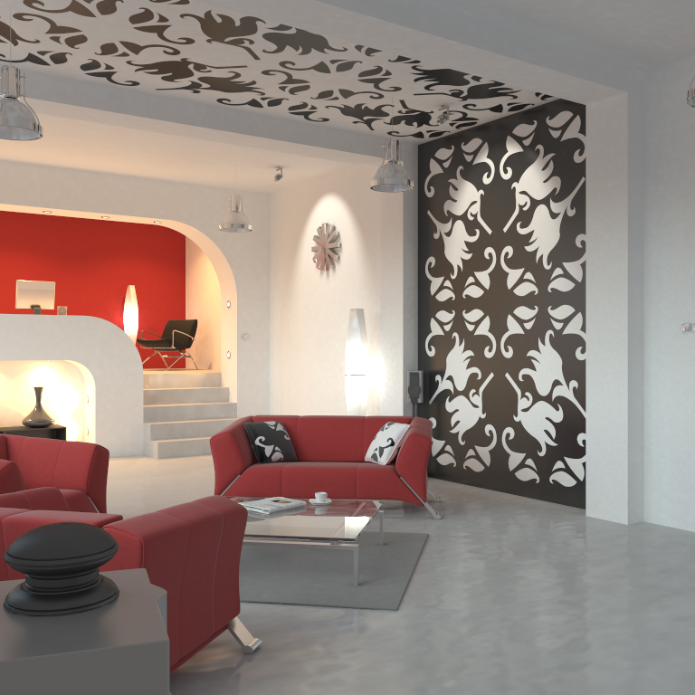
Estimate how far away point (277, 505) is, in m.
5.30
